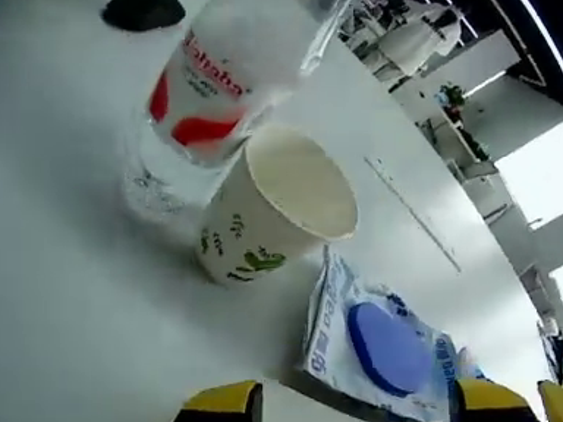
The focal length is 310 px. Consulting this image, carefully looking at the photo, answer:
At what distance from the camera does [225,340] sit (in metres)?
0.165

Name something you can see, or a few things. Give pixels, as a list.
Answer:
- white table (41, 309)
- clear water bottle (225, 73)
- paper cup (276, 207)

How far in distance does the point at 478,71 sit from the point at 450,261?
19.085 ft

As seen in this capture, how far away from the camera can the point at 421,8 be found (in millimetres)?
2044

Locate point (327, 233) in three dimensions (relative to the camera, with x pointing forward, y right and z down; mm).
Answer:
(160, 24, 12)

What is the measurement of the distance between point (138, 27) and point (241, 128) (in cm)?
23.1

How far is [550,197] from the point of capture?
8.472 feet

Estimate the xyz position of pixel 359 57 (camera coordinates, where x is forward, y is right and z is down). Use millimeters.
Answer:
(2549, 638, -1436)

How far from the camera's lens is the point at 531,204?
277.6cm

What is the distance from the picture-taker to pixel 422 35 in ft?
6.827

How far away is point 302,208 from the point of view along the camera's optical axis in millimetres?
181

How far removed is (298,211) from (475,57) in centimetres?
607.7

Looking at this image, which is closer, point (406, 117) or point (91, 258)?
point (91, 258)

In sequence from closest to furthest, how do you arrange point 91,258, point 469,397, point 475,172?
point 469,397 → point 91,258 → point 475,172

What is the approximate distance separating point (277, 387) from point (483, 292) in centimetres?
58.7

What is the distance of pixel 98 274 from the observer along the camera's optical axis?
13.9 cm

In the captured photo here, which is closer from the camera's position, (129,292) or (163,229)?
(129,292)

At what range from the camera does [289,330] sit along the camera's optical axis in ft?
0.647
